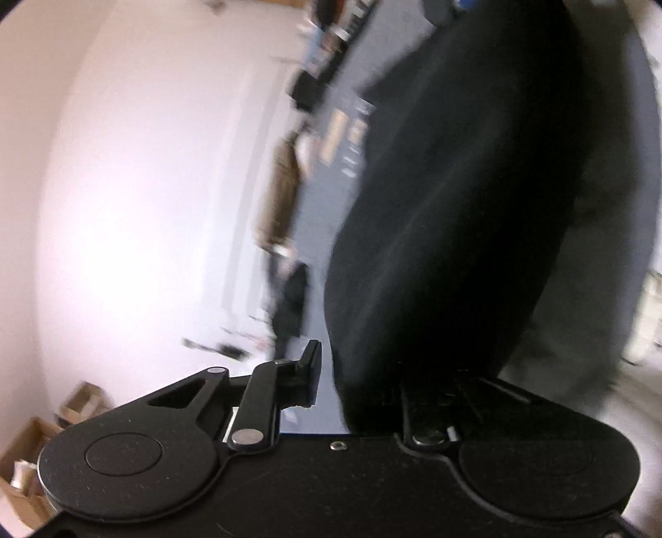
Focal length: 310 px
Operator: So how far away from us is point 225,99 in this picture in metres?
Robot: about 1.69 m
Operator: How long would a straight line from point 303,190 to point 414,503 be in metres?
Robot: about 1.56 m
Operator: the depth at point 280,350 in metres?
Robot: about 0.97 m
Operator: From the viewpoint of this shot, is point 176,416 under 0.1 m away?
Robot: yes
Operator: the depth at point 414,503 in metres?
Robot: about 0.04 m
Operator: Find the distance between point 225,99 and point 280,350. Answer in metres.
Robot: about 1.66 m
